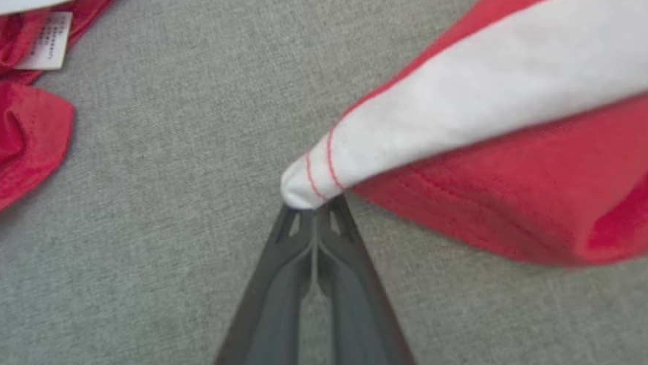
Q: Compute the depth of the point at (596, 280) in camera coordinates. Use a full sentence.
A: The camera sees the point at (596, 280) at a depth of 11 cm.
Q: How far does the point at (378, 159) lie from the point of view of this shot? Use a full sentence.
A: The point at (378, 159) appears at a camera distance of 8 cm.
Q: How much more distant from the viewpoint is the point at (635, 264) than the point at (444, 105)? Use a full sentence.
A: From the viewpoint, the point at (635, 264) is farther than the point at (444, 105) by approximately 3 cm.
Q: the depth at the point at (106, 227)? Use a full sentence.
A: Along the camera's viewing axis, the point at (106, 227) is 12 cm out.
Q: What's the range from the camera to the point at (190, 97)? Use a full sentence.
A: Relative to the camera, the point at (190, 97) sits at a depth of 13 cm.
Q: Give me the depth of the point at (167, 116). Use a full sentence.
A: The point at (167, 116) appears at a camera distance of 13 cm.
